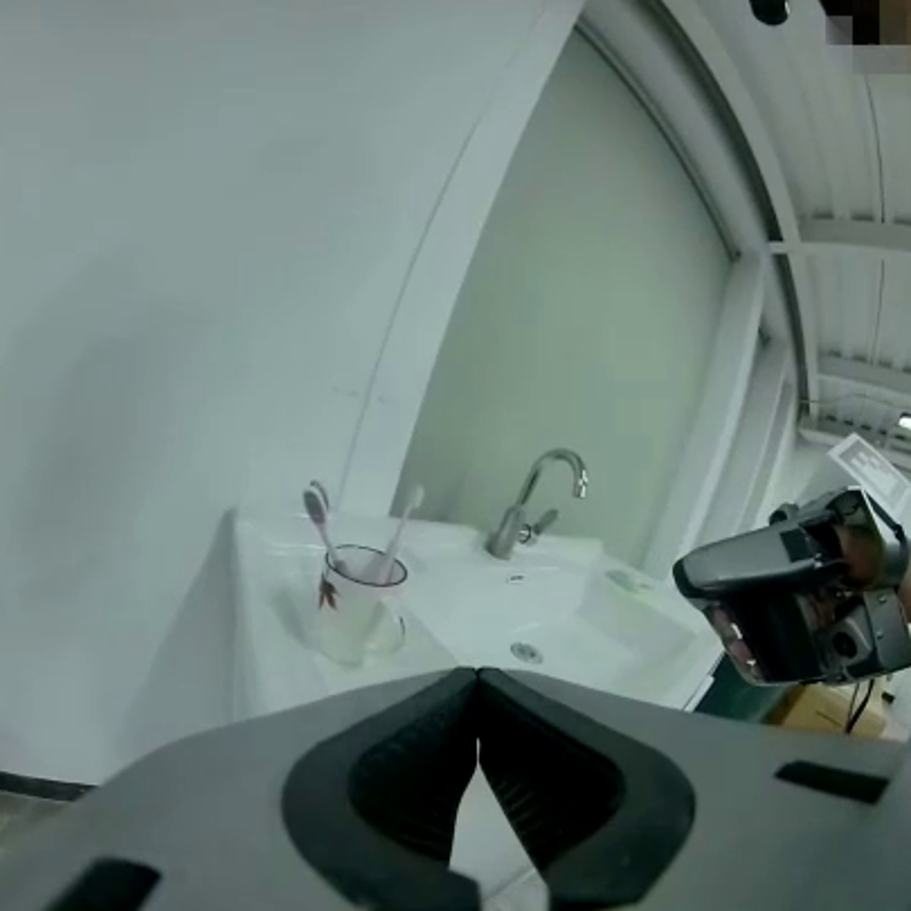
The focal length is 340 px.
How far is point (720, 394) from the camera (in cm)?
147.2
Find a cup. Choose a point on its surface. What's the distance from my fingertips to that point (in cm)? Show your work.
Where the fingertips would meet: pixel (496, 661), depth ≈ 11.0 cm
Cup: pixel (354, 624), depth ≈ 27.6 cm
Forward = object depth - fingertip depth = 27.6 - 11.0 = 16.6 cm
Right of the fingertips ≈ -11.0 cm
Down from the fingertips ≈ 5.0 cm
Distance = √(forward² + right² + down²) = √(16.6² + (-11.0)² + 5.0²) = 20.5 cm
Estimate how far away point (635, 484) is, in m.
1.36
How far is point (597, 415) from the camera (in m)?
1.07
